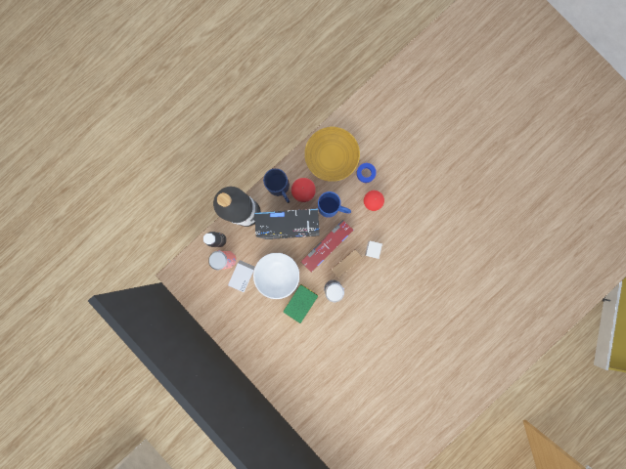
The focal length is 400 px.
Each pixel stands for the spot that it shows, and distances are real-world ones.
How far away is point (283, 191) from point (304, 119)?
0.876 m

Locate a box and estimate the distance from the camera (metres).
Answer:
(327, 245), 1.200 metres

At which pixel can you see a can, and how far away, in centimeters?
(334, 290), 110.0 centimeters

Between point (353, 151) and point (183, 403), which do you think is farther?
point (353, 151)

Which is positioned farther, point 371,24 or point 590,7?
point 371,24

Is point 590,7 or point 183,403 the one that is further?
point 590,7

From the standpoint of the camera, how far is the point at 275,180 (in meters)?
1.246

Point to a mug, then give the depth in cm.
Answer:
[277,183], 124.5 cm

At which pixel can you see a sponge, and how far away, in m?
[300, 303], 1.208 m

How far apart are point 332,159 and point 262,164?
2.474 ft

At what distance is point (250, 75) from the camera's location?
1950 mm

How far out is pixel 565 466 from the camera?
1562mm

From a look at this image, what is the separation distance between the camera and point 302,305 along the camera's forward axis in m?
1.208

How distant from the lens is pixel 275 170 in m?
1.185

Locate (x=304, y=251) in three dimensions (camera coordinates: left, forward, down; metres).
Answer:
(0.026, 1.239, 0.053)

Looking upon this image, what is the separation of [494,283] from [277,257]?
0.668 meters

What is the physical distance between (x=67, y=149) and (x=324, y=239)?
4.890ft

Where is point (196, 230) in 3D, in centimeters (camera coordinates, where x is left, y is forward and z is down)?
(55.8, 192.0, -2.1)

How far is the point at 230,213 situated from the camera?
984 millimetres

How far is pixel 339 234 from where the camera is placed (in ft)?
3.939

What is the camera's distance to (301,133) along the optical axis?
1.935 m
